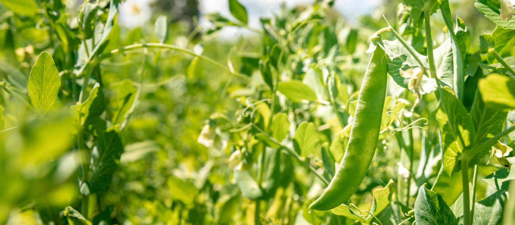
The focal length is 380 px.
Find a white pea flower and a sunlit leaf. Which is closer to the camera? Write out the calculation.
White pea flower: pixel (414, 82), depth ≈ 20.9 cm
Sunlit leaf: pixel (306, 138), depth ≈ 31.6 cm
Comparison: 20.9 < 31.6
Answer: white pea flower
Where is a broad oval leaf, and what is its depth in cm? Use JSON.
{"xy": [43, 84], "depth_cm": 25.4}
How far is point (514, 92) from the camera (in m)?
0.17
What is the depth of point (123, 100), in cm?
34.3
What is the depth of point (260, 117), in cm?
35.5
